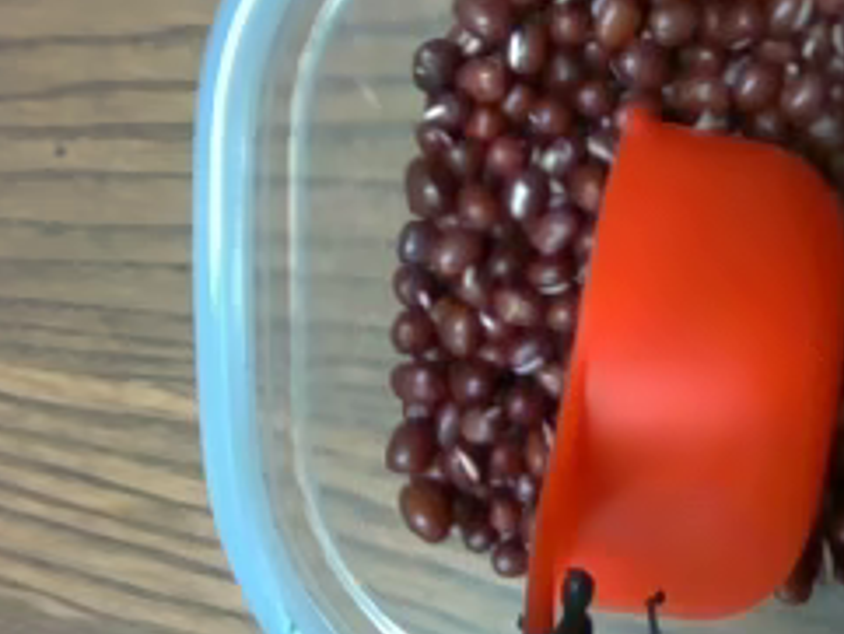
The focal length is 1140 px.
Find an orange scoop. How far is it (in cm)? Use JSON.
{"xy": [712, 317], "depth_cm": 12.0}
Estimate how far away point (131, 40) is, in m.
0.216
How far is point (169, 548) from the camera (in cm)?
23.4
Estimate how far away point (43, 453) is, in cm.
23.9
